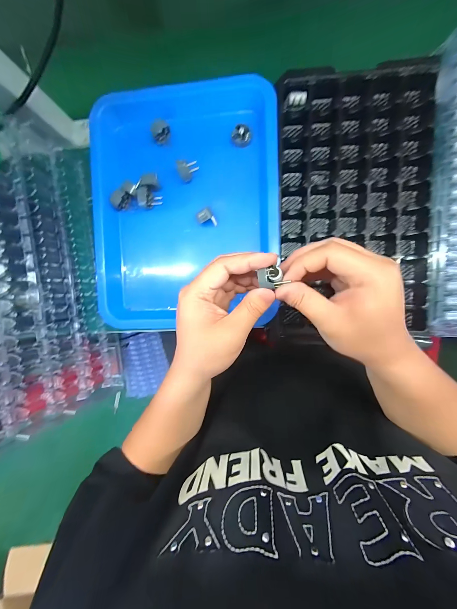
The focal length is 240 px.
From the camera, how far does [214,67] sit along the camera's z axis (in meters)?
0.68

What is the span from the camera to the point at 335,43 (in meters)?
0.58

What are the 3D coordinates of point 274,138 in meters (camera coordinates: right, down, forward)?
(0.061, -0.218, 0.313)

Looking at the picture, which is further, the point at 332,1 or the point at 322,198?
the point at 332,1

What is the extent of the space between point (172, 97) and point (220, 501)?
49.5 cm

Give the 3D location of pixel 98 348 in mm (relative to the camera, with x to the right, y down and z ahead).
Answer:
(-195, 67, 359)

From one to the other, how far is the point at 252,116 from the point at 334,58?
498mm

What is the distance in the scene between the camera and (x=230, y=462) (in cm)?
25.6

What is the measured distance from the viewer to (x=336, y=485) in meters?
0.22

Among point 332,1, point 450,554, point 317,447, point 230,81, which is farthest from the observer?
point 332,1

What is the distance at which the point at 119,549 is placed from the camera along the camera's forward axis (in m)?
0.20

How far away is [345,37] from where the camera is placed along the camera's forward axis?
0.56 meters

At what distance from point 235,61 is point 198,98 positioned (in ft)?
1.69

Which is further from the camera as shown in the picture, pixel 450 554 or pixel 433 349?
pixel 433 349

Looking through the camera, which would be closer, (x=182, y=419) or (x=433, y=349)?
(x=182, y=419)

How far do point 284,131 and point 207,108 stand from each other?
0.12 metres

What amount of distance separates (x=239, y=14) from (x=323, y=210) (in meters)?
0.68

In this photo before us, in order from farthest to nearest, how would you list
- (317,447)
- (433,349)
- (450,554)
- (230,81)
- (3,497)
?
(3,497) > (433,349) > (230,81) > (317,447) > (450,554)

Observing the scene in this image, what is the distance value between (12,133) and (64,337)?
0.25 metres

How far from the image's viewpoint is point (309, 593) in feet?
0.52

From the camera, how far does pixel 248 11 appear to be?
0.60 metres

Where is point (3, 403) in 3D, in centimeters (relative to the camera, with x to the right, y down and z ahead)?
(-22.8, 10.0, 24.2)

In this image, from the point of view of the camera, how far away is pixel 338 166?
1.034 ft
